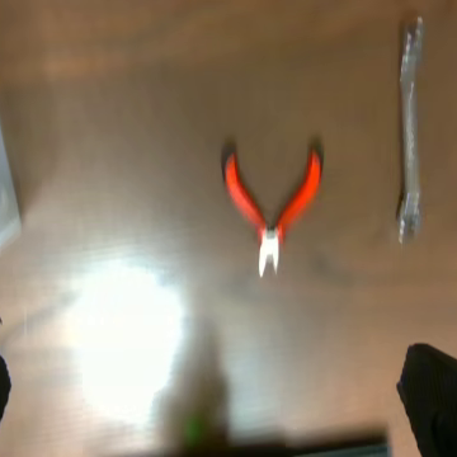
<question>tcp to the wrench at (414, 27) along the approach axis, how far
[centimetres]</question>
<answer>28.3 centimetres</answer>
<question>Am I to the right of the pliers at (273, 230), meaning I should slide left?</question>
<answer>No</answer>
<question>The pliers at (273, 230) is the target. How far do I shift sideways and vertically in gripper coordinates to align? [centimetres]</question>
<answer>Right 6.1 centimetres, down 8.0 centimetres</answer>
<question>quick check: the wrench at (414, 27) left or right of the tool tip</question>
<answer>Right</answer>
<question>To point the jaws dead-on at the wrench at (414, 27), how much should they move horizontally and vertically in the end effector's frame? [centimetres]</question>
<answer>Right 16.4 centimetres, up 8.1 centimetres</answer>
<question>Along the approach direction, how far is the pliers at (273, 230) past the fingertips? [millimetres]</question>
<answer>253 millimetres</answer>
